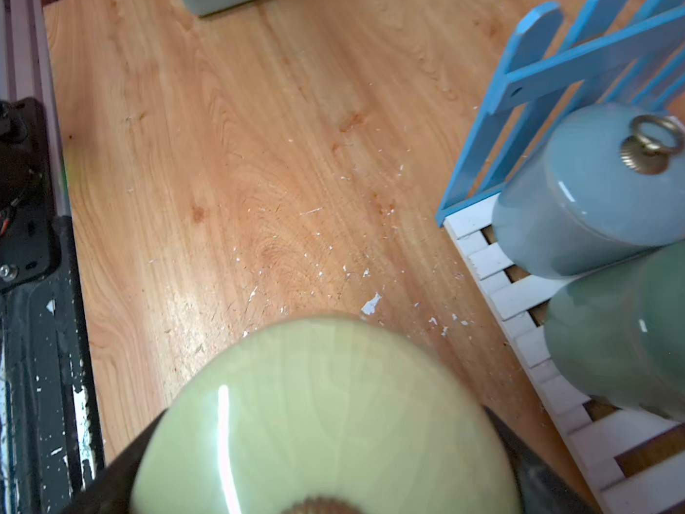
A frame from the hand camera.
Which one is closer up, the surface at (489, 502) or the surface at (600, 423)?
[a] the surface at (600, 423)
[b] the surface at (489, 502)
b
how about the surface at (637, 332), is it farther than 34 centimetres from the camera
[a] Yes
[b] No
b
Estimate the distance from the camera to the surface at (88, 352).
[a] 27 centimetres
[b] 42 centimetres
a
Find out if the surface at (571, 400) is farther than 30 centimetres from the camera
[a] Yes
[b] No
b
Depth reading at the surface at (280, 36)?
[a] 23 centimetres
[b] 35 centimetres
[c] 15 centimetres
b
